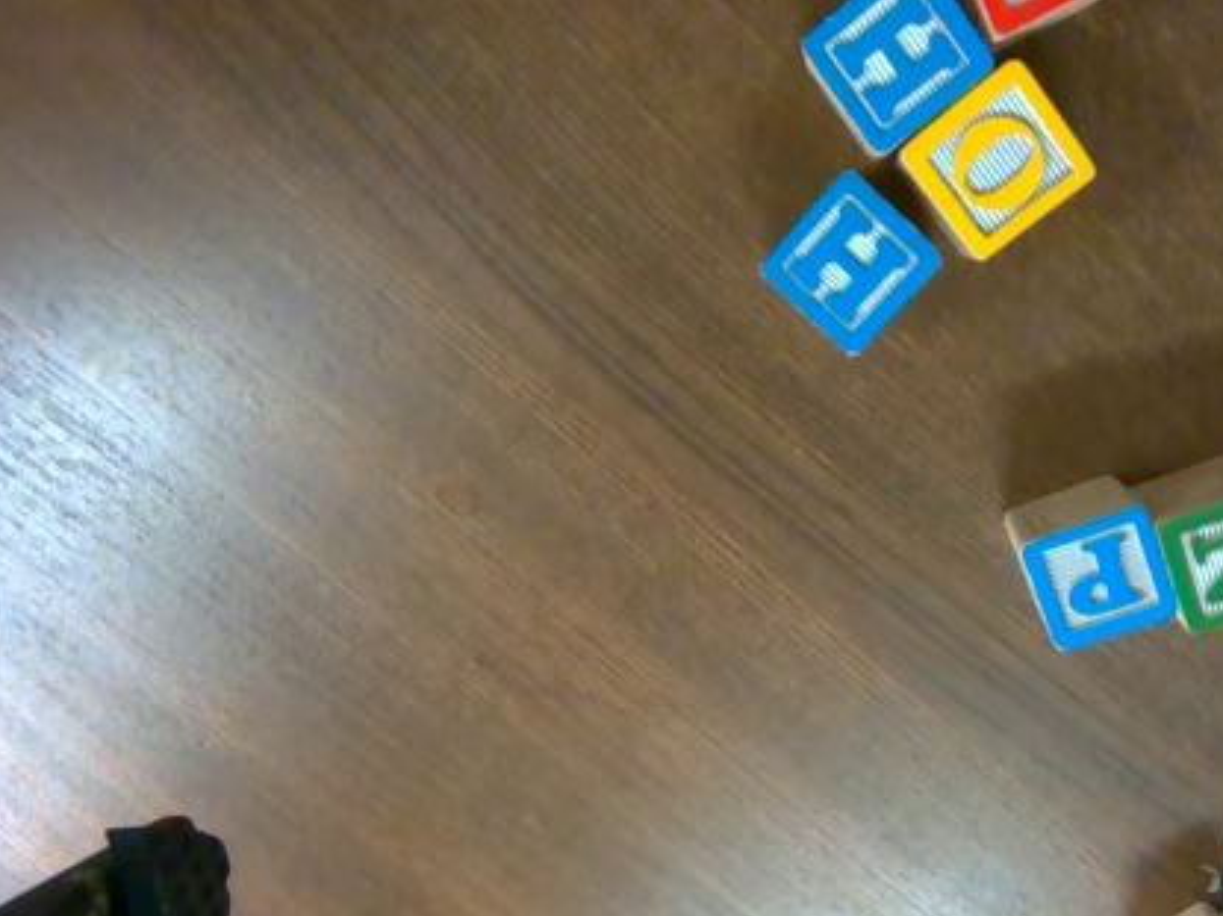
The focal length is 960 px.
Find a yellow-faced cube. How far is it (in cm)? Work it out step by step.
Pixel: (994, 160)
Endpoints: (955, 106), (1039, 220)
Apparent size = sqrt((1039 - 955)**2 + (220 - 106)**2) = 142 px
Physical size ~ 3.0 cm
Distance from the camera = focal length * physical size / apparent size = 960 * 3.0 / 142 = 20.3 cm
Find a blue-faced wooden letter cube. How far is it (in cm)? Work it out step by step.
Pixel: (856, 260)
Endpoints: (807, 313), (897, 212)
Apparent size = sqrt((897 - 807)**2 + (313 - 212)**2) = 135 px
Physical size ~ 2.9 cm
Distance from the camera = focal length * physical size / apparent size = 960 * 2.9 / 135 = 20.6 cm
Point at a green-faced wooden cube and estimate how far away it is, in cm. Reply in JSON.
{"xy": [1221, 508], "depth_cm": 21.8}
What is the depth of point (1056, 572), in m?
0.23
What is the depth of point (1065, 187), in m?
0.20
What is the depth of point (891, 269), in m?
0.21
